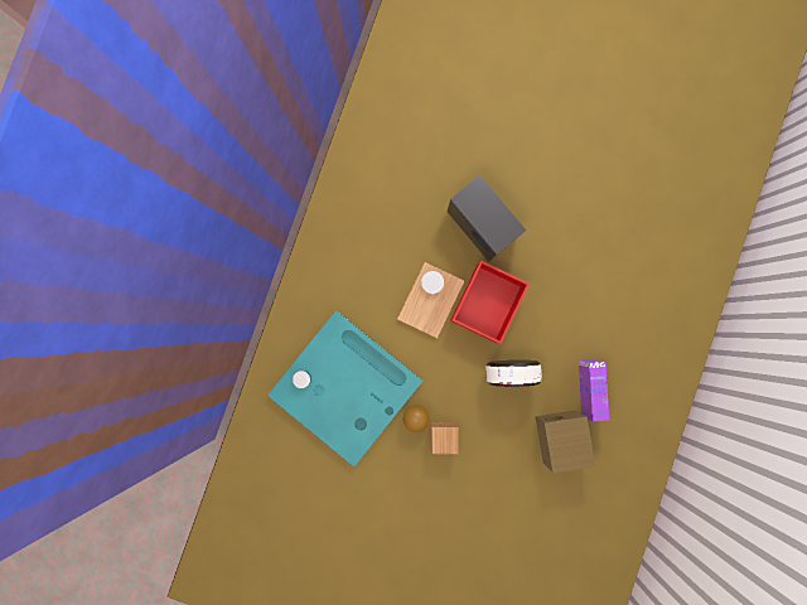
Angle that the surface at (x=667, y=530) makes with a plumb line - 0°
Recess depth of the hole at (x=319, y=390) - 5 mm
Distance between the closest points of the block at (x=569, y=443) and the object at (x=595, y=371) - 10 mm
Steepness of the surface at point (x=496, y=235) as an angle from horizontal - 0°
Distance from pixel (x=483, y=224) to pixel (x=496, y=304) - 146 mm
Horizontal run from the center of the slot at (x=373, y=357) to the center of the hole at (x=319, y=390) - 105 mm
